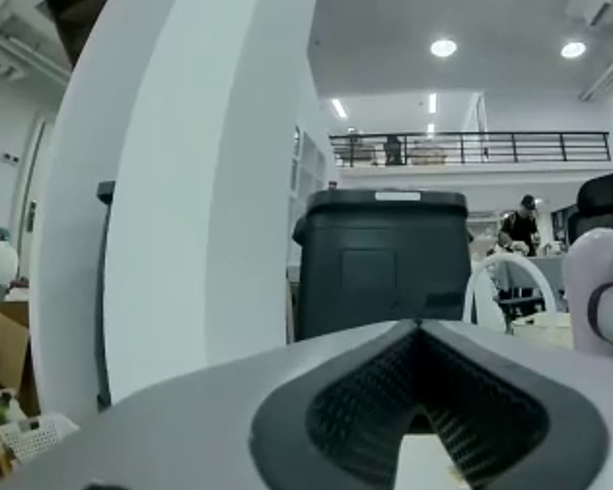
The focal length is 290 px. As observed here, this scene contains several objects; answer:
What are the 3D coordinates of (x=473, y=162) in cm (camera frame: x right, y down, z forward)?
(333.9, -163.2, 510.2)

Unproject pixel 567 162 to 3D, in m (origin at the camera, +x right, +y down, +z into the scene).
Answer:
(5.253, -1.533, 4.232)

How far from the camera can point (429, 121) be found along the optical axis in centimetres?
555.7

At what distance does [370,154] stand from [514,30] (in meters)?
3.891

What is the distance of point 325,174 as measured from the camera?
9.593 ft

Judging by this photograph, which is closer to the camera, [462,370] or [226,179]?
[462,370]

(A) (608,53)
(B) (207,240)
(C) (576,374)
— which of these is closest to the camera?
(C) (576,374)

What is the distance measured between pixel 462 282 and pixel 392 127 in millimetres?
5899

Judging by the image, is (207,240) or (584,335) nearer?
(584,335)

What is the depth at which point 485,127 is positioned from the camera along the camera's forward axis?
492.9 centimetres

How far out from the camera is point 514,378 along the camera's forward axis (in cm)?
6.0

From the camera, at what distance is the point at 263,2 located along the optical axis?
0.423 meters

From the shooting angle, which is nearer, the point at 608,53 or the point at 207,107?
the point at 207,107

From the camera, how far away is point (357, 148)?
608.5 centimetres

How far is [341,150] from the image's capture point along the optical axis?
619.3 cm

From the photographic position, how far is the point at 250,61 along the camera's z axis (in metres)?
0.424

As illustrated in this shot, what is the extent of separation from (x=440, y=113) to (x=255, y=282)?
253.18 inches

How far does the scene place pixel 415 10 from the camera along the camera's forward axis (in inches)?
146.09

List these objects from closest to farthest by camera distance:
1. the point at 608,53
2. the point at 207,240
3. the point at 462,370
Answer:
the point at 462,370
the point at 207,240
the point at 608,53

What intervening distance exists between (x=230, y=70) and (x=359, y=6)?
5247mm

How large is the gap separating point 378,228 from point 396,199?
0.338 feet

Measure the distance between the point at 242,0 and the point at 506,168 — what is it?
20.084ft

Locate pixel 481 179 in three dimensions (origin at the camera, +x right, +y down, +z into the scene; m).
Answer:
(3.466, -1.242, 5.055)
